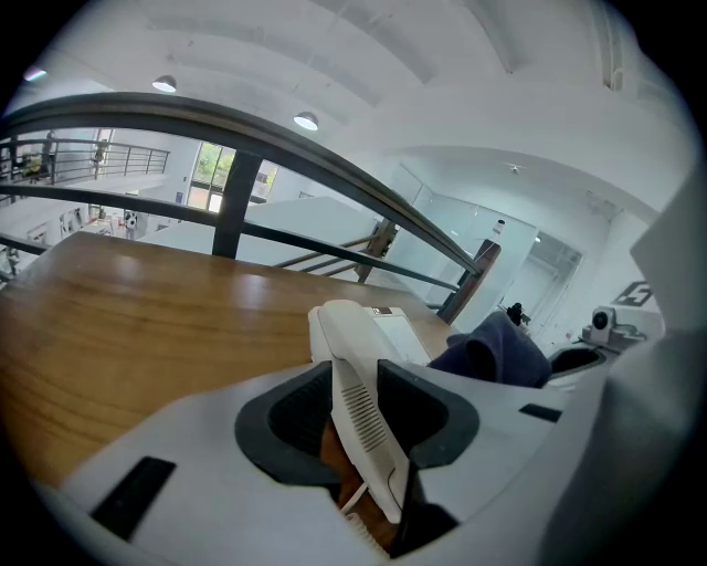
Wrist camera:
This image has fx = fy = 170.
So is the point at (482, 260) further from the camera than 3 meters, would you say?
no
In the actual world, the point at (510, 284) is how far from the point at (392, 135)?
4.30 meters
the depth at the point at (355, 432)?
0.10 meters
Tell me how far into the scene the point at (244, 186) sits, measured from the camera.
0.30 meters
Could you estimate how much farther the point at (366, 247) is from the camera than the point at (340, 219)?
0.54 meters
